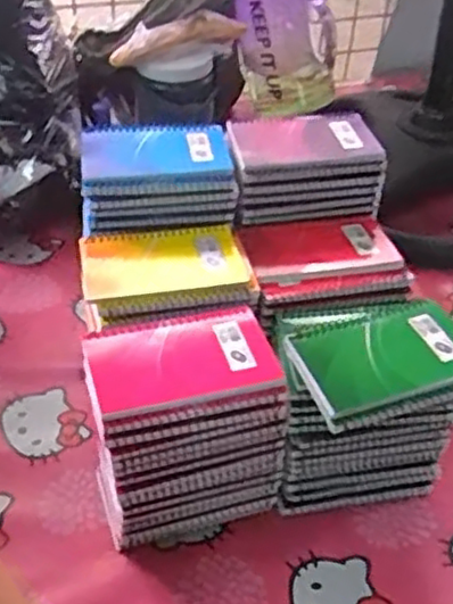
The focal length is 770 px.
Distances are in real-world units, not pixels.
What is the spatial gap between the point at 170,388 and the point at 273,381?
0.074 m

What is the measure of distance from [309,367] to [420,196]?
499mm

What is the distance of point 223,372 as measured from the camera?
1.794 ft

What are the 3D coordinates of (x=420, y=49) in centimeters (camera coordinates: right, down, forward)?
(31.2, -40.8, 124.5)

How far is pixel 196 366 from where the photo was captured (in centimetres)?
54.9

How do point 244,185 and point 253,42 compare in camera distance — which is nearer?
point 244,185

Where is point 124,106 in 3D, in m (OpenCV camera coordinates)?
(-0.134, -0.257, 1.002)

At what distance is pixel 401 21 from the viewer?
4.117 ft

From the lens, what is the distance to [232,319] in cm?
58.6

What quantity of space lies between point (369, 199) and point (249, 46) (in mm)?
459

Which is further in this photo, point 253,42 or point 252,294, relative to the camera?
point 253,42

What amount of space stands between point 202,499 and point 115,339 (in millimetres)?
144

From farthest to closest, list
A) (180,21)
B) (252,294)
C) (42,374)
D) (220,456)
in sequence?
(180,21), (42,374), (252,294), (220,456)

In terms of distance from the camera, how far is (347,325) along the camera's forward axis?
0.615 metres

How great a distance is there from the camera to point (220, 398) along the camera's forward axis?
0.532m

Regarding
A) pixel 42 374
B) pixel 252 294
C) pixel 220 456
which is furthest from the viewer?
pixel 42 374

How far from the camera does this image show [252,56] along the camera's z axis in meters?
1.081

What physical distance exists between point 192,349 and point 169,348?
0.058ft

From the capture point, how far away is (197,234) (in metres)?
0.659

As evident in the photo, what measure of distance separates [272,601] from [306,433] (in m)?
0.129

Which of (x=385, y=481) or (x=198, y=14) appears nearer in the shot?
(x=385, y=481)

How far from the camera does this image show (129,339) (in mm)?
565

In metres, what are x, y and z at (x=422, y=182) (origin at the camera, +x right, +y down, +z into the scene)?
(0.250, -0.153, 0.987)
